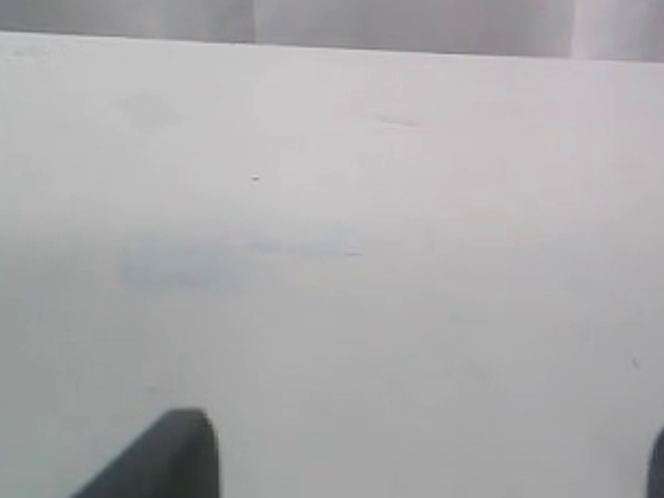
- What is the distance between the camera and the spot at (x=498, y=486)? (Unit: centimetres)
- The spot at (x=498, y=486) sits about 37.4cm away.
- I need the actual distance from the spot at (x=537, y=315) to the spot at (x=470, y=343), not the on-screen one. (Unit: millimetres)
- My estimate is 39mm.
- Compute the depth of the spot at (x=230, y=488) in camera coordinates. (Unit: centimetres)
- Depth: 37.5cm.
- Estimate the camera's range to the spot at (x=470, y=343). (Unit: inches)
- That's 17.6in.
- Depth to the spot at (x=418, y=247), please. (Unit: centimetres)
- The spot at (x=418, y=247) sits about 51.4cm away.
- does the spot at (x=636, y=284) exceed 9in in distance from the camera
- yes
